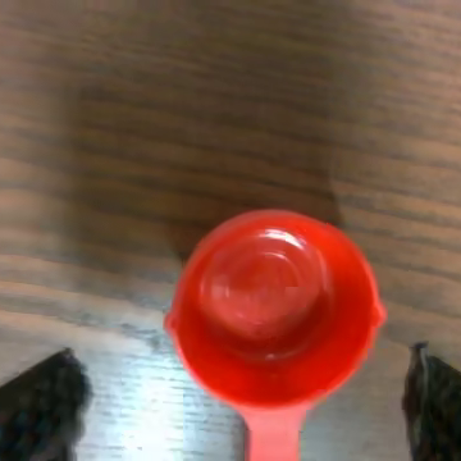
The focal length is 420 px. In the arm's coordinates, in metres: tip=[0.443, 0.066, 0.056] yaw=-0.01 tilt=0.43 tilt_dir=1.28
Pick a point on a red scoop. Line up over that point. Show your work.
Red scoop: pixel (274, 320)
Where the gripper would land: (226, 319)
Gap right in the image ≈ 0.017 m
Gap up in the image ≈ -0.001 m
Image right, in the arm's axes = (cos(yaw), sin(yaw)) = (cos(-0.01), sin(-0.01)) = (1.000, -0.010)
Image up, in the arm's axes = (-sin(yaw), cos(yaw)) = (0.010, 1.000)
Move = gap right × image right + gap up × image up = 0.017 × (1.000, -0.010) + (-0.001) × (0.010, 1.000) = (0.017, -0.001) m
Goal = tip + move = (0.443, 0.066) + (0.017, -0.001) = (0.460, 0.065) m
Length of the move = √(0.017² + (-0.001)²) = 0.017 m
Already lined up (within 0.02 m)? 0.017 < 0.02, so yes
